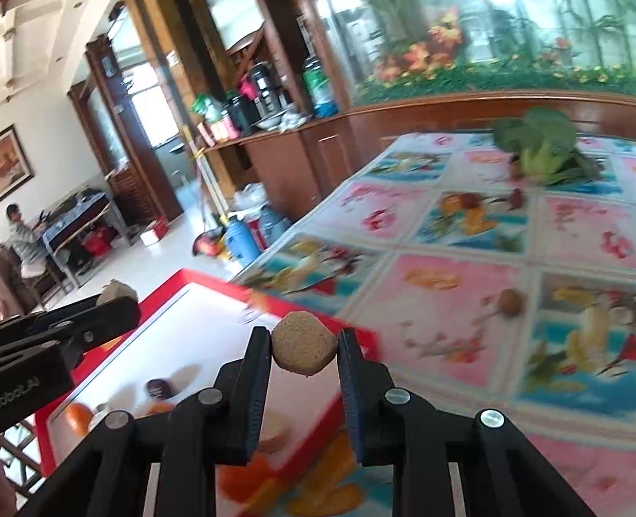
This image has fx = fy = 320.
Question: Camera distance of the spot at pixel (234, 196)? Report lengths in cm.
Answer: 201 centimetres

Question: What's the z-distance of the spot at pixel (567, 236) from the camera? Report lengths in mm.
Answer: 249 millimetres

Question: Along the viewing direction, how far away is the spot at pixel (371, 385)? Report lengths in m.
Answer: 0.08 metres

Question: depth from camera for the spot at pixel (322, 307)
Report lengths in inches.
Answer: 11 inches

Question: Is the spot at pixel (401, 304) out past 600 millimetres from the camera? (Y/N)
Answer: N

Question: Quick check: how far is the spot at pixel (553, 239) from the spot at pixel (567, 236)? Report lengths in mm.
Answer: 19 millimetres

